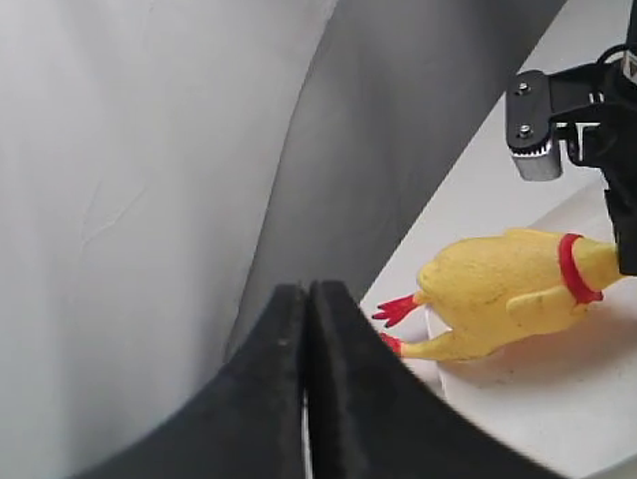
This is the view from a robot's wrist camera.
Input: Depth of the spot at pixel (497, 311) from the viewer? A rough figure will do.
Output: 19 in.
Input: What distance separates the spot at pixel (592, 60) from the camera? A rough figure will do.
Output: 28 in.
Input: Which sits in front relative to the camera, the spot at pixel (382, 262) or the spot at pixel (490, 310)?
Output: The spot at pixel (490, 310).
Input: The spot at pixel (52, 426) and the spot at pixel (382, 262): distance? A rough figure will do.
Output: 19 in.
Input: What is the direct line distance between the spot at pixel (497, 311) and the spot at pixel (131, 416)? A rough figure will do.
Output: 20 in.
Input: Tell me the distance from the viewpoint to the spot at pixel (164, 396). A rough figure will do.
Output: 33 in.
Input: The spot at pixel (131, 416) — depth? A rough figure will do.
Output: 32 in.
